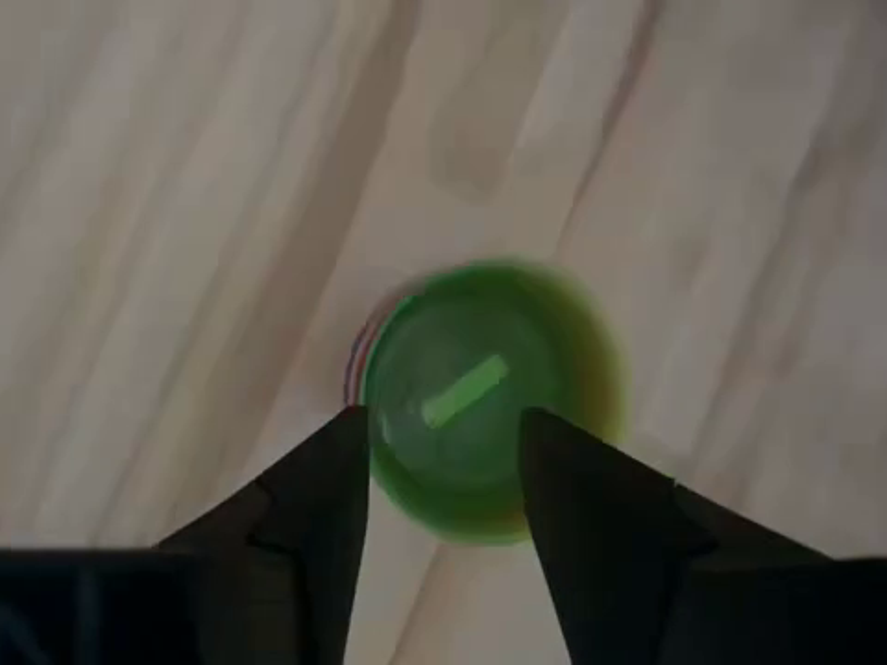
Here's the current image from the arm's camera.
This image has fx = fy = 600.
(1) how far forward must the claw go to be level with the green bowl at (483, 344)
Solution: 16.7 centimeters
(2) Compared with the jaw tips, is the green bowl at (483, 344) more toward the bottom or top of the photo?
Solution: top
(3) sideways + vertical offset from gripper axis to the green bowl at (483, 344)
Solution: 2.8 centimeters right, 4.3 centimeters down
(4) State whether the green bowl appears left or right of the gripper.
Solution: right
